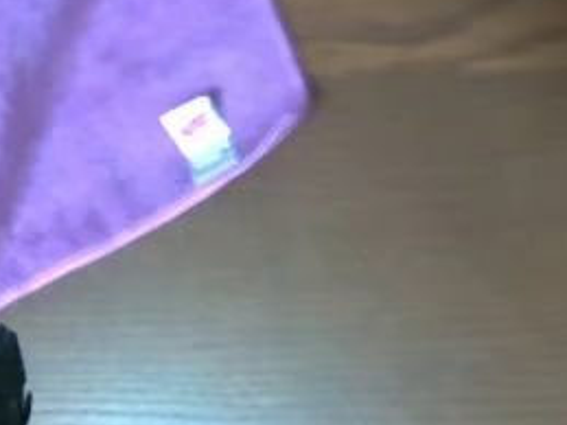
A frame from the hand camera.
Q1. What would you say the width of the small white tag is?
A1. 23 mm

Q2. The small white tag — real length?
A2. 34 mm

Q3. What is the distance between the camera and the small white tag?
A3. 307 mm

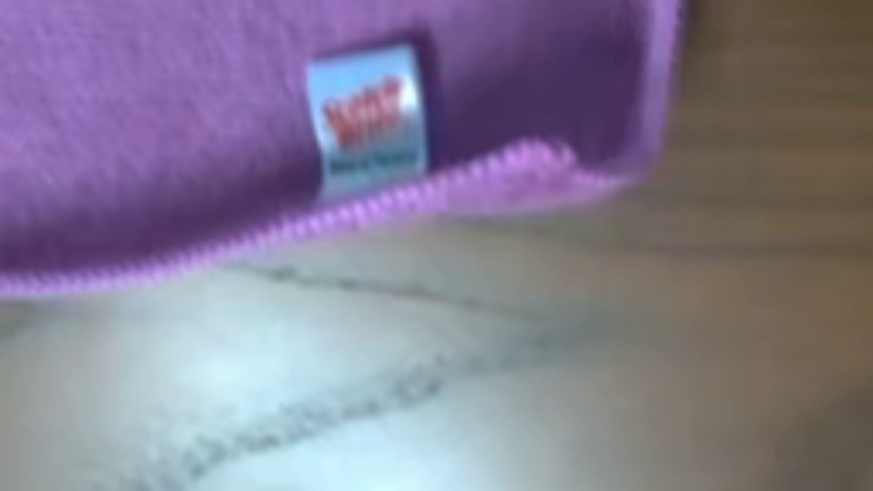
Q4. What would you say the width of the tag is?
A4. 20 mm

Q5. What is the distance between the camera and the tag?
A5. 188 mm

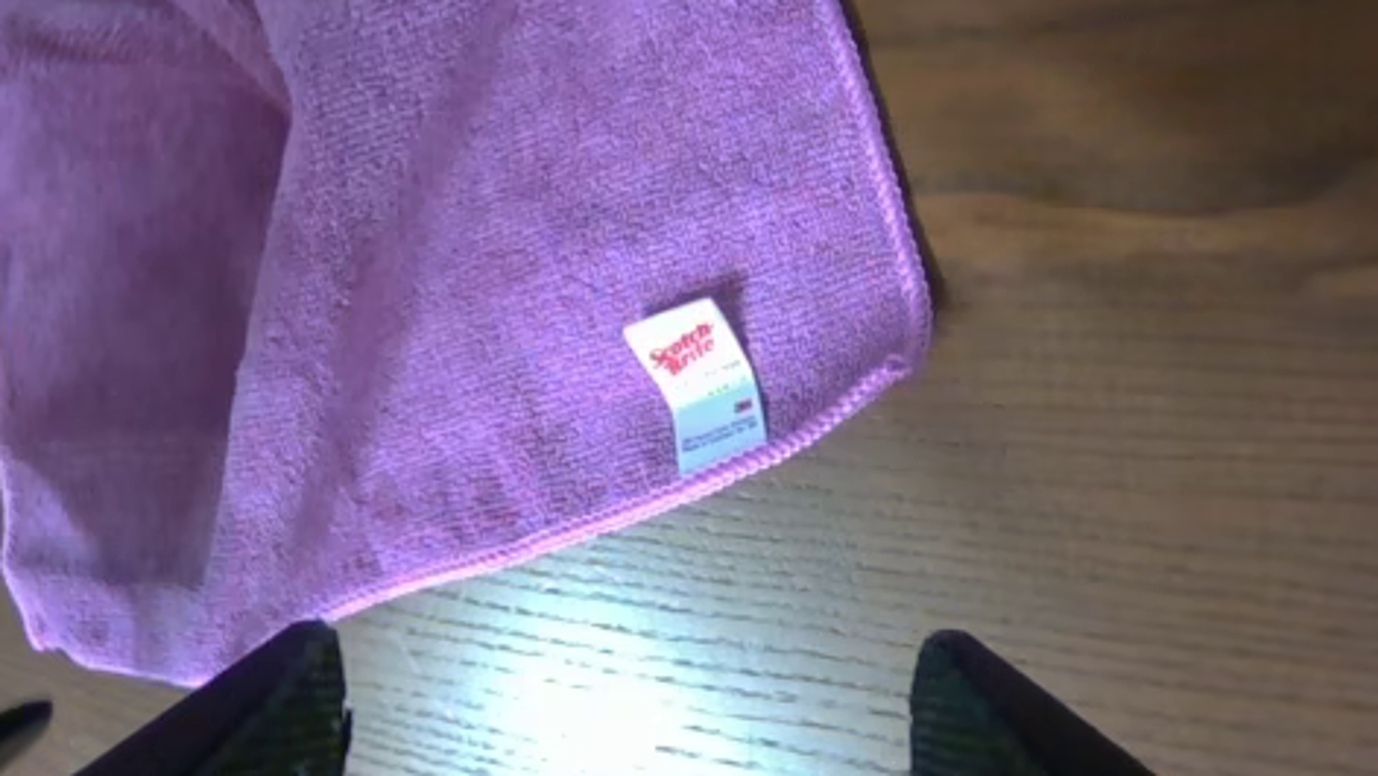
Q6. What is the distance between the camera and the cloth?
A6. 199 mm

